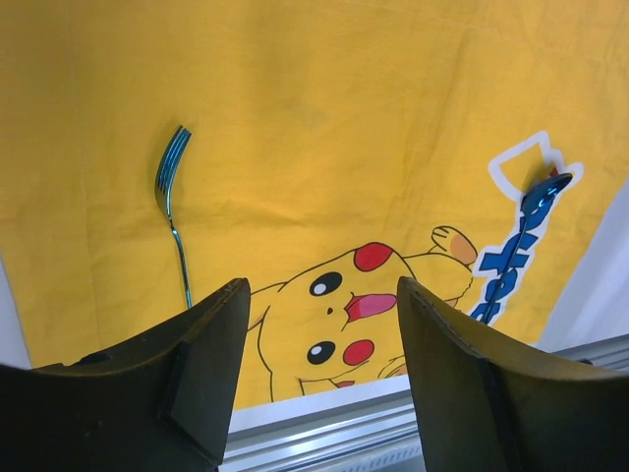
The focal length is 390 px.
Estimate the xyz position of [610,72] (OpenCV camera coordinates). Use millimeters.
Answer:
(249, -140, 324)

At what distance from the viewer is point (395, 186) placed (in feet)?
0.985

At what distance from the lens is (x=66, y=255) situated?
23.3cm

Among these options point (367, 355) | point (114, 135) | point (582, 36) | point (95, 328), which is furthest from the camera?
point (367, 355)

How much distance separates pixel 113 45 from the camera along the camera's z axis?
0.625ft

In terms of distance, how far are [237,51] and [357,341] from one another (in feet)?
0.914

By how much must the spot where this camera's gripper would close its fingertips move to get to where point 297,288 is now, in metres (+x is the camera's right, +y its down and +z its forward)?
(-0.019, 0.023, 0.166)

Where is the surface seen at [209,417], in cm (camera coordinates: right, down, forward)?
(-2.8, 4.7, 9.8)

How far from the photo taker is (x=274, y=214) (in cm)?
27.3

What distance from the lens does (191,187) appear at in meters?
0.241

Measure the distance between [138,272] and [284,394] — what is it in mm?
201

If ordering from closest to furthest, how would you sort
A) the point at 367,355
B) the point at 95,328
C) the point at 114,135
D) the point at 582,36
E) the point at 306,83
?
the point at 114,135 → the point at 306,83 → the point at 95,328 → the point at 582,36 → the point at 367,355

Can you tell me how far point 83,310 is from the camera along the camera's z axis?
0.835 ft

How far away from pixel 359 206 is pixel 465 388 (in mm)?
227

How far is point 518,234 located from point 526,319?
15.3 cm

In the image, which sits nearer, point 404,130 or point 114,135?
point 114,135

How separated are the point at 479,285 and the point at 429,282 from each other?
0.240 ft

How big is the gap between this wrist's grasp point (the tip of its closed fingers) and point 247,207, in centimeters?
13.0

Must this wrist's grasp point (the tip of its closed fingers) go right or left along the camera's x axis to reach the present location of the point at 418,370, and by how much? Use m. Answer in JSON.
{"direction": "right", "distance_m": 0.029}

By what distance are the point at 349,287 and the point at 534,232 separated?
214mm

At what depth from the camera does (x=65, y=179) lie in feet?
0.696

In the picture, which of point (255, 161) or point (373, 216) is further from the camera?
point (373, 216)

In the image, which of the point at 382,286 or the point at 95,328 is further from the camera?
the point at 382,286

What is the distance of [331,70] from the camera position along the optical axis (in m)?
0.237

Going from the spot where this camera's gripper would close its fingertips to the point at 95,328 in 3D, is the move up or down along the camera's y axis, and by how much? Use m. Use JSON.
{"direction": "down", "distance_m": 0.045}

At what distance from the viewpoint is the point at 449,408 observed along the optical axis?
8.7 cm

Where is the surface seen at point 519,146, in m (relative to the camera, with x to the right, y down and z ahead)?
(0.172, -0.078, 0.328)
